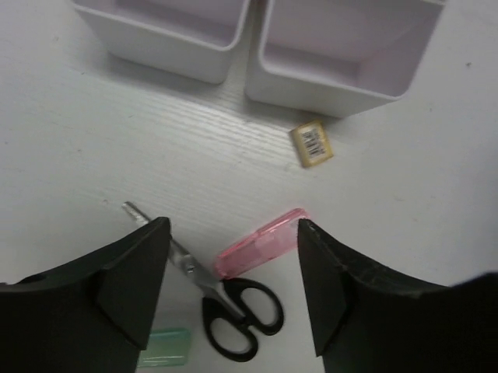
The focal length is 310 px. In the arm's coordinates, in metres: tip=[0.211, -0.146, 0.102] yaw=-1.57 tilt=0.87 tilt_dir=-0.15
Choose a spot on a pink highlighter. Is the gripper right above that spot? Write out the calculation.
Pink highlighter: at (275, 238)
Spot straight below the gripper: (215, 207)
Error right in the picture ≈ 0.046 m
Error up in the picture ≈ -0.024 m
Picture right, in the arm's axes = (cos(yaw), sin(yaw)) = (cos(-1.57), sin(-1.57)) = (0.001, -1.000)
Picture up, in the arm's axes = (-sin(yaw), cos(yaw)) = (1.000, 0.001)
Move = error right · picture right + error up · picture up = 0.046 · (0.001, -1.000) + (-0.024) · (1.000, 0.001) = (-0.024, -0.046) m
Target = tip + move = (0.211, -0.146) + (-0.024, -0.046) = (0.187, -0.192) m
Distance to move = √((-0.024)² + (-0.046)²) = 0.052 m
Lined up (within 0.02 m)? 0.052 ≥ 0.02, so no
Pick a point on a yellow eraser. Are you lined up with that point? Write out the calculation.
Yellow eraser: at (310, 137)
Spot straight below the gripper: (215, 207)
Error right in the picture ≈ 0.072 m
Error up in the picture ≈ 0.055 m
Picture right, in the arm's axes = (cos(yaw), sin(yaw)) = (cos(-1.57), sin(-1.57)) = (0.001, -1.000)
Picture up, in the arm's axes = (-sin(yaw), cos(yaw)) = (1.000, 0.001)
Move = error right · picture right + error up · picture up = 0.072 · (0.001, -1.000) + 0.055 · (1.000, 0.001) = (0.055, -0.072) m
Target = tip + move = (0.211, -0.146) + (0.055, -0.072) = (0.266, -0.218) m
Distance to move = √(0.055² + (-0.072)²) = 0.091 m
Lined up (within 0.02 m)? 0.091 ≥ 0.02, so no
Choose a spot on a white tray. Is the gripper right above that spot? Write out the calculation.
White tray: at (187, 38)
Spot straight below the gripper: (215, 207)
Error right in the picture ≈ -0.022 m
Error up in the picture ≈ 0.098 m
Picture right, in the arm's axes = (cos(yaw), sin(yaw)) = (cos(-1.57), sin(-1.57)) = (0.001, -1.000)
Picture up, in the arm's axes = (-sin(yaw), cos(yaw)) = (1.000, 0.001)
Move = error right · picture right + error up · picture up = -0.022 · (0.001, -1.000) + 0.098 · (1.000, 0.001) = (0.098, 0.022) m
Target = tip + move = (0.211, -0.146) + (0.098, 0.022) = (0.309, -0.124) m
Distance to move = √(0.098² + 0.022²) = 0.100 m
Lined up (within 0.02 m)? 0.100 ≥ 0.02, so no
